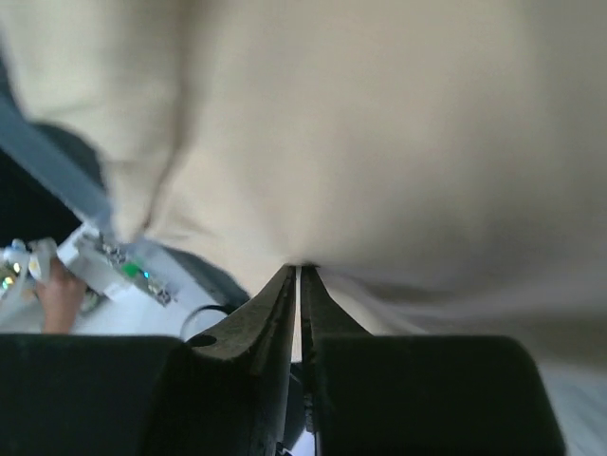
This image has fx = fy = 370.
Operator: Estimate the real-world distance between the point at 413,29 and the point at 44,431. Give it in meters.
Robot: 0.076 m
Operator: How much extra distance from the camera does the point at 521,325 have compared with the point at 362,46? Give it in meters.
Robot: 0.029 m
Operator: The point at 308,100 further away than the point at 259,178?
Robot: No
Operator: So is the point at 413,29 further from the camera than 0.05 m, would you say?
Robot: Yes
